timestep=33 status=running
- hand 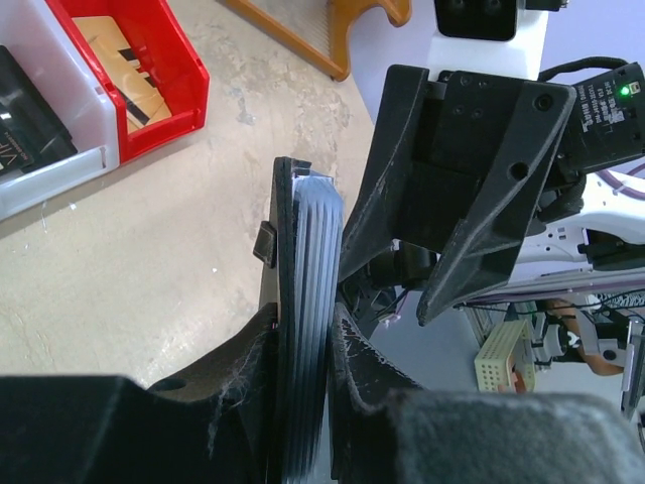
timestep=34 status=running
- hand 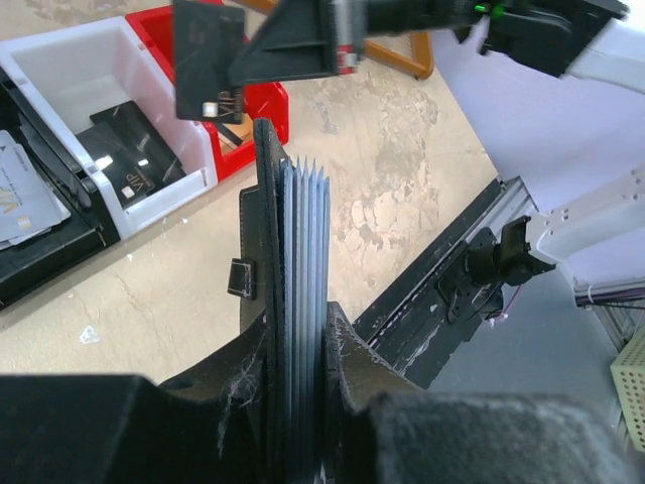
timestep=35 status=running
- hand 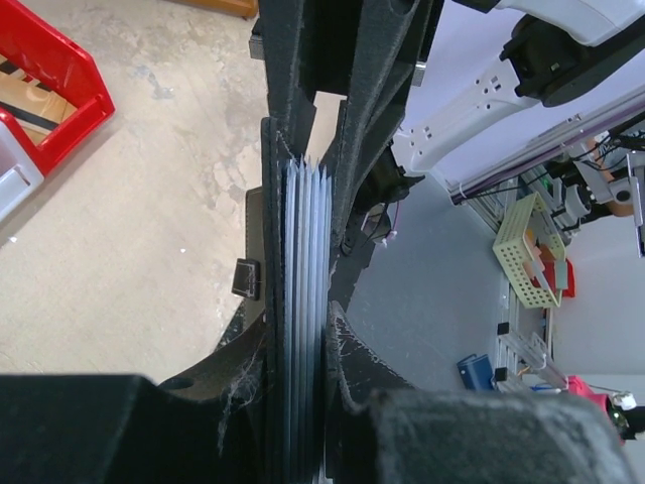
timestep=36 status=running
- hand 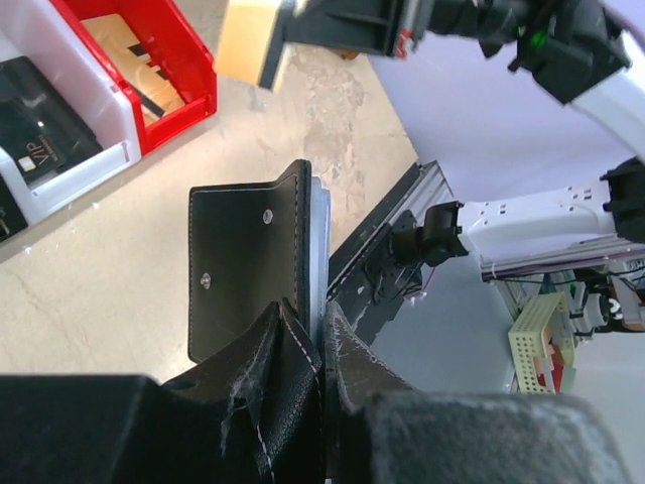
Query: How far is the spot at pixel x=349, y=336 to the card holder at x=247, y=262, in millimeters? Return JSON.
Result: {"answer_mm": 79}
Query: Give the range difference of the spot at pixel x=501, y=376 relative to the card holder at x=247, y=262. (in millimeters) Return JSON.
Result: {"answer_mm": 757}
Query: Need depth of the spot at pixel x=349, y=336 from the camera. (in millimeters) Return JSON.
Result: {"answer_mm": 106}
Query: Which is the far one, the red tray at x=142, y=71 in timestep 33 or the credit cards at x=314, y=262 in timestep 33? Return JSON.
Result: {"answer": "red tray"}
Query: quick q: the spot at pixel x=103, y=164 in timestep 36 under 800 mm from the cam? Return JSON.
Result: {"answer": true}
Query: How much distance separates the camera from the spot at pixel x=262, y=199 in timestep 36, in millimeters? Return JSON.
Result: {"answer_mm": 167}
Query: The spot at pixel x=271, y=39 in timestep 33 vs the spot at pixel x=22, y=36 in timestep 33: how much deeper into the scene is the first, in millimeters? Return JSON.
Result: {"answer_mm": 310}
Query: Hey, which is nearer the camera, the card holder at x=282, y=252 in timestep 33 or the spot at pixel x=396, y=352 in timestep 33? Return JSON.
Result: {"answer": "card holder at x=282, y=252 in timestep 33"}
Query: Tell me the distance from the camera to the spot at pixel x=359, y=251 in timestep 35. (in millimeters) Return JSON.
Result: {"answer_mm": 670}
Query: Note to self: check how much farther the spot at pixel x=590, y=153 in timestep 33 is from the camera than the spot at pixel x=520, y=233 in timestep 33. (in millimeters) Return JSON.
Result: {"answer_mm": 47}
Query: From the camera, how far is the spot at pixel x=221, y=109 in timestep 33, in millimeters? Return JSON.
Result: {"answer_mm": 527}
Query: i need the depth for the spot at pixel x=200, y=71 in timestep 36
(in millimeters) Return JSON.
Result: {"answer_mm": 441}
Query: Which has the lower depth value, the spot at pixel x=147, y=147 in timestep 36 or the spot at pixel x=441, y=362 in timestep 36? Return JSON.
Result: {"answer": "spot at pixel x=147, y=147 in timestep 36"}
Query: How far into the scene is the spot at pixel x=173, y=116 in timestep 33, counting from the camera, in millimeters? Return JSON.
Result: {"answer_mm": 417}
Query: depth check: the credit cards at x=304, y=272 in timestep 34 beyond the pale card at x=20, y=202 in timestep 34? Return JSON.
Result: {"answer": false}
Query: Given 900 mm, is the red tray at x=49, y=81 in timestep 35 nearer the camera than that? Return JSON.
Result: {"answer": true}
